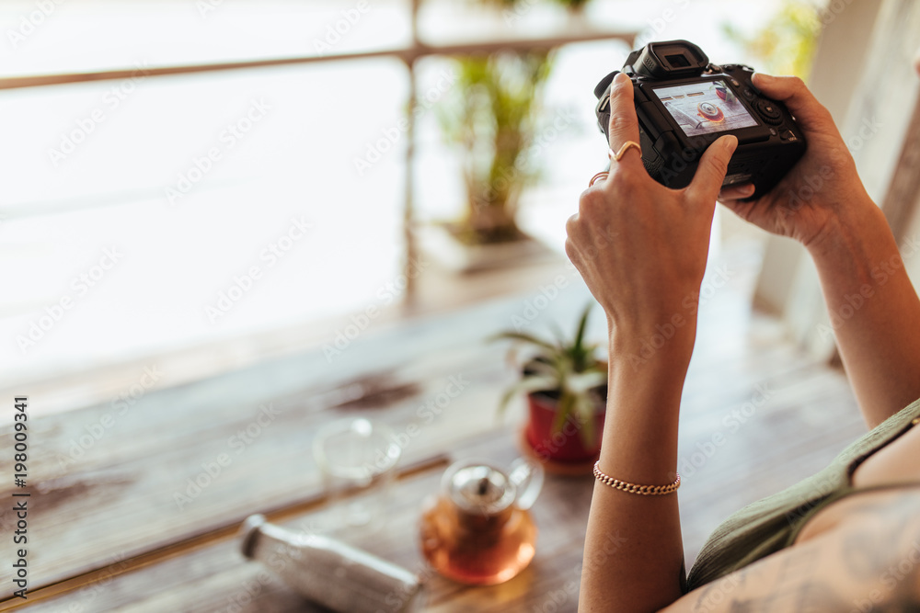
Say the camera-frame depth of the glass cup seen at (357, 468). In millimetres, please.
898

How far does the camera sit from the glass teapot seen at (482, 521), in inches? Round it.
33

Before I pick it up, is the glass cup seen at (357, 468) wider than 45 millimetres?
Yes

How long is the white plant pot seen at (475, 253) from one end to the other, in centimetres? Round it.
34

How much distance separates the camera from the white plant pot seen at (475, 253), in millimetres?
2433

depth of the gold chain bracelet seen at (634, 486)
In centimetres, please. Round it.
64

